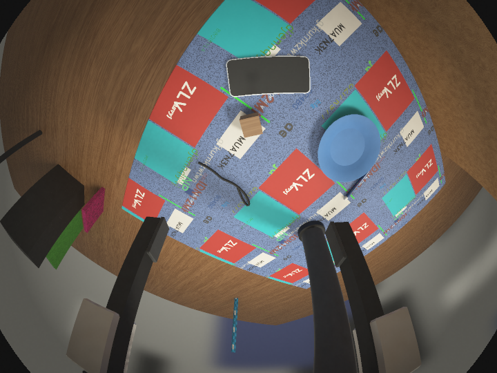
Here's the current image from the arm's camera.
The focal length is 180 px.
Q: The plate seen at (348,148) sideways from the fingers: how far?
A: Close to 0.237 meters right.
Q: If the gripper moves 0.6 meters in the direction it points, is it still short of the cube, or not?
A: no
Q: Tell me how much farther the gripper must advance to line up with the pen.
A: 0.285 meters.
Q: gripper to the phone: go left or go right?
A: The phone? right.
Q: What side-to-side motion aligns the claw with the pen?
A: I'd say 0.289 meters right.
